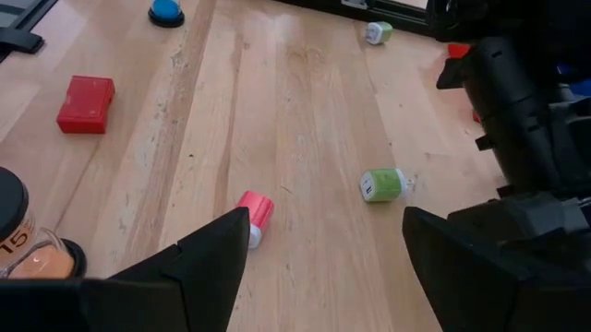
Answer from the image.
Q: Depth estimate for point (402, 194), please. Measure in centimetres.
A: Point (402, 194) sits about 29.4 cm away.
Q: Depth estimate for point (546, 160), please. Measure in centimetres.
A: Point (546, 160) sits about 16.1 cm away.
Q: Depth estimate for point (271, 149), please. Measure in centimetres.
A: Point (271, 149) sits about 31.4 cm away.
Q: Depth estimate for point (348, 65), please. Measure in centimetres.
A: Point (348, 65) sits about 44.4 cm away.
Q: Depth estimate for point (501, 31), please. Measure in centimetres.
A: Point (501, 31) sits about 19.6 cm away.
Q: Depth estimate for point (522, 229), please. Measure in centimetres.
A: Point (522, 229) sits about 14.5 cm away.
